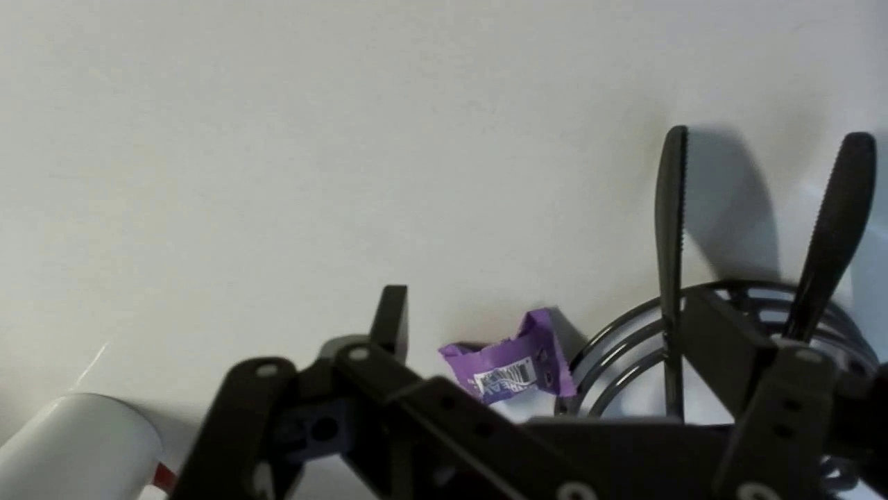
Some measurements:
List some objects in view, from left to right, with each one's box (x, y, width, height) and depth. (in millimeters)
1. white cup: [0, 394, 162, 106]; 272 mm
2. purple candy wrapper: [439, 308, 137, 96]; 255 mm
3. black wire basket: [554, 280, 325, 212]; 246 mm
4. black plastic knife: [655, 126, 33, 295]; 214 mm
5. black plastic knife: [783, 132, 93, 210]; 195 mm

